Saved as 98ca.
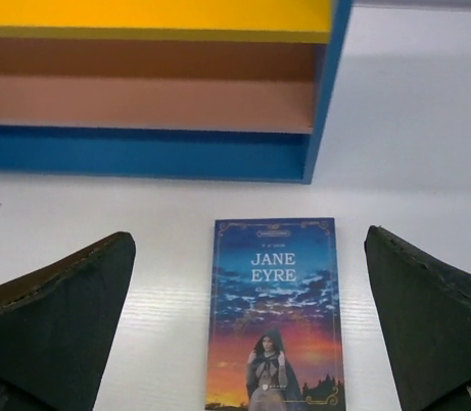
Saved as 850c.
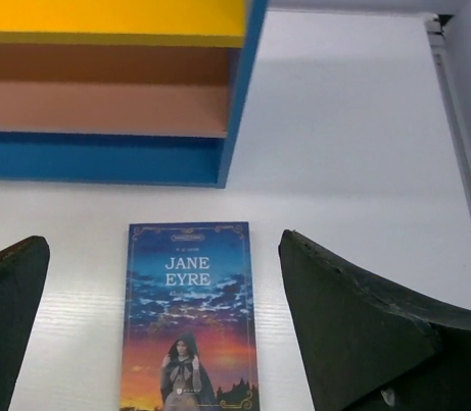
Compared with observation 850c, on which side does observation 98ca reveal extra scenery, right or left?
left

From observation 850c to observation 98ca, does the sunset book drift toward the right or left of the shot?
right

